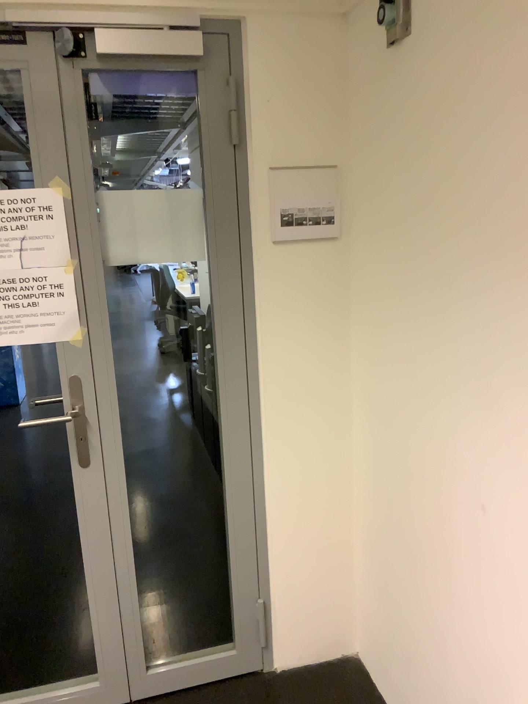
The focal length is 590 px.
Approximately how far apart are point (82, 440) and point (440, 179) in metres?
1.24

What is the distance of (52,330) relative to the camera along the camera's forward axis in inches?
65.8

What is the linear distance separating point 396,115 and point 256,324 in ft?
2.31

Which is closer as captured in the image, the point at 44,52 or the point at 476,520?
the point at 476,520

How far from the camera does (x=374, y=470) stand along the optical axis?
1.85m

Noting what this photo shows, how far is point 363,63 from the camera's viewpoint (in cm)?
160

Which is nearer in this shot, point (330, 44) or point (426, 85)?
point (426, 85)

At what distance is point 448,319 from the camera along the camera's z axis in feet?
4.37

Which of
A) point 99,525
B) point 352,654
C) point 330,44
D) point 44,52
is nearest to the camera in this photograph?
point 44,52

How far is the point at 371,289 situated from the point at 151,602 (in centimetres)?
161

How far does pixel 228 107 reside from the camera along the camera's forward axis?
1658 millimetres

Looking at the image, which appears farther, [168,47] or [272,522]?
[272,522]

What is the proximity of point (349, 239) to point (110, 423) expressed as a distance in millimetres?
914

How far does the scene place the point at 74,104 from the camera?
157cm

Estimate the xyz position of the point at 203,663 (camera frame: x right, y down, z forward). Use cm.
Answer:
(-21, 112, 208)

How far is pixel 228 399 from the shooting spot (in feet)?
6.05

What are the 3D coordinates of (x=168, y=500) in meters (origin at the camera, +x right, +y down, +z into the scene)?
(-0.53, 0.88, 3.31)

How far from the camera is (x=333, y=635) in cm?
210

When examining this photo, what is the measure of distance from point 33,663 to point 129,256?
1564 mm

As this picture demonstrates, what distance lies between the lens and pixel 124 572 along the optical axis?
1854mm

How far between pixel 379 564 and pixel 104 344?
1.10m

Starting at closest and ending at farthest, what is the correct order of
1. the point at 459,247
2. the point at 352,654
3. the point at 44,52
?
the point at 459,247, the point at 44,52, the point at 352,654

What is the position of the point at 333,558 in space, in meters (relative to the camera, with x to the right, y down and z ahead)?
(0.24, 0.74, 2.03)
